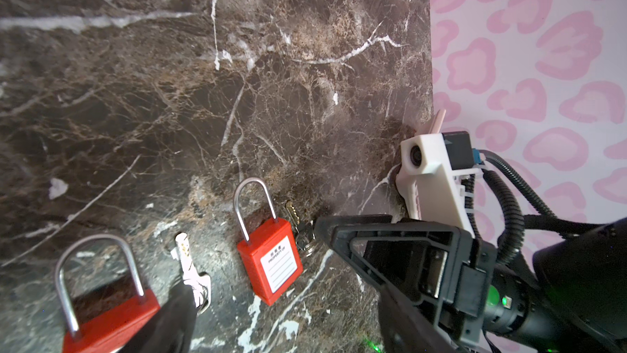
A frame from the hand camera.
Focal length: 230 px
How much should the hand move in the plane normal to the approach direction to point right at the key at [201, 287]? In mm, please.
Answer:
left: 54 millimeters and down: 51 millimeters
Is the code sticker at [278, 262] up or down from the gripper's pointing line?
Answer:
down
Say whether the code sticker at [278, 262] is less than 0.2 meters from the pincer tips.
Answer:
yes
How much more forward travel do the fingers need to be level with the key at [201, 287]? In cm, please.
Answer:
about 4.4 centimeters
